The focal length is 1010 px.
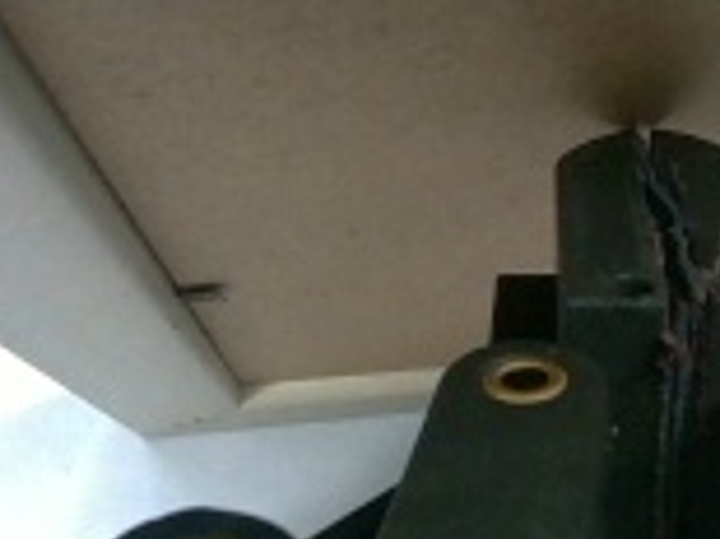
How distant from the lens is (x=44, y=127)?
3.91 inches

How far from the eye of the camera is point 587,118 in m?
0.109

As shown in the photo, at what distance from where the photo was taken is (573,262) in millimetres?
84

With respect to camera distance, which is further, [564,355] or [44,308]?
[44,308]

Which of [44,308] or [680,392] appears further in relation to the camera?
[44,308]

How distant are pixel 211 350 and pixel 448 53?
4.48 inches

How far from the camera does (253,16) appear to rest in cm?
8.7

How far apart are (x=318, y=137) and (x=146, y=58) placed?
0.022 m

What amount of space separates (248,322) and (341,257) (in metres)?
0.032

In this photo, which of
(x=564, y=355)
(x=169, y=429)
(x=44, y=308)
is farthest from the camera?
(x=169, y=429)

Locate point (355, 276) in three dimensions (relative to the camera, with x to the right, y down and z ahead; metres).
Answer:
(0.000, 0.001, 0.171)

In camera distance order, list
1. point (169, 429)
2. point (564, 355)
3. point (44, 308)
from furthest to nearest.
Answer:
point (169, 429) → point (44, 308) → point (564, 355)

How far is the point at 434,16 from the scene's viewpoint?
0.286 ft

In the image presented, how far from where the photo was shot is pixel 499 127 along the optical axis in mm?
110

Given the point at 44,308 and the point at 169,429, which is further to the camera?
the point at 169,429

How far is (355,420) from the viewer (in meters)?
0.225

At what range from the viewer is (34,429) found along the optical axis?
23.1 centimetres

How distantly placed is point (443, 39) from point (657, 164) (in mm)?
25

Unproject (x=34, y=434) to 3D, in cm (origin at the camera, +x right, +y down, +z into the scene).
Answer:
(-6.6, 3.4, 23.0)

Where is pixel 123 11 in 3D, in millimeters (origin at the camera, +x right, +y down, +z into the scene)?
(-19, -21, 87)

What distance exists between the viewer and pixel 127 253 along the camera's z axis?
0.137 m
